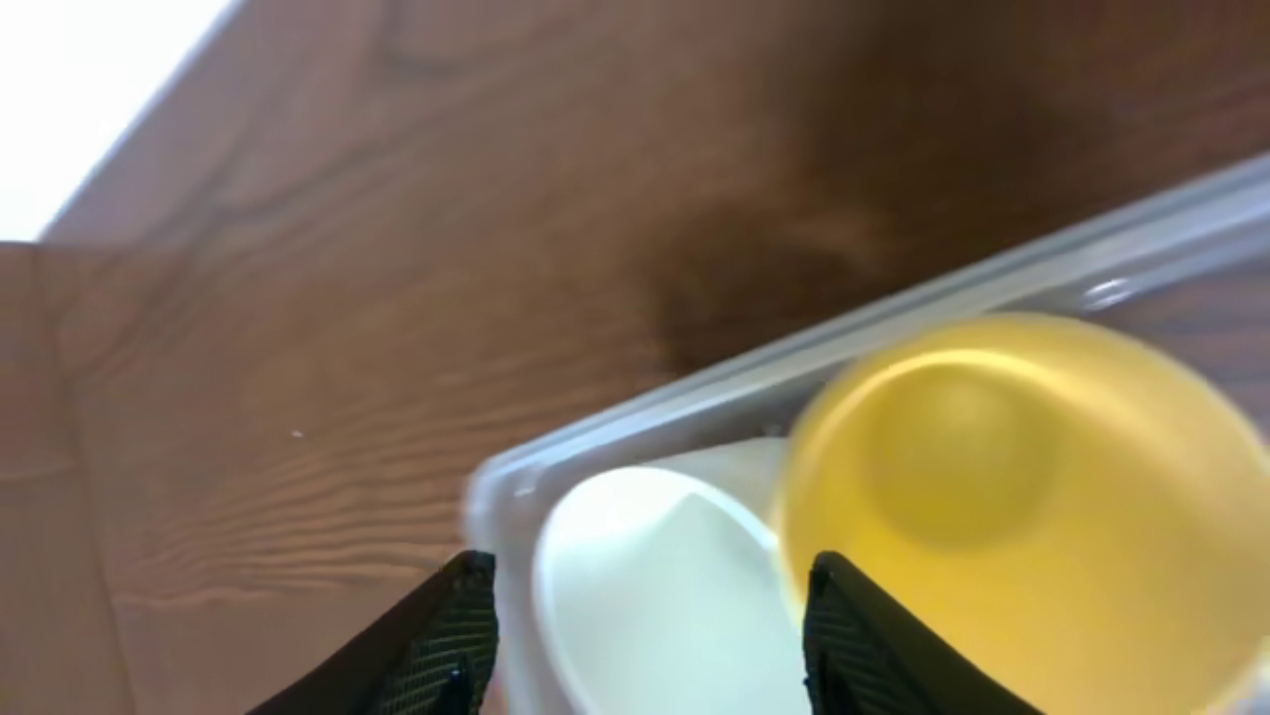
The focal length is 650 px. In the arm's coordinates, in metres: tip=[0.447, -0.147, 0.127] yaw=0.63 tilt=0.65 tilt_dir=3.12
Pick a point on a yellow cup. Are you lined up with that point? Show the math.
Yellow cup: pixel (993, 495)
Going straight down, the gripper lands at: (850, 436)
Gap right in the image ≈ 0.042 m
Gap up in the image ≈ -0.010 m
Image right, in the arm's axes = (cos(yaw), sin(yaw)) = (cos(0.63), sin(0.63)) = (0.808, 0.589)
Image up, in the arm's axes = (-sin(yaw), cos(yaw)) = (-0.589, 0.808)
Move = gap right × image right + gap up × image up = 0.042 × (0.808, 0.589) + (-0.010) × (-0.589, 0.808) = (0.040, 0.017) m
New position = tip + move = (0.447, -0.147) + (0.040, 0.017) = (0.487, -0.130) m
Length of the move = √(0.040² + 0.017²) = 0.043 m
Lined up (within 0.02 m)? 0.043 ≥ 0.02, so no
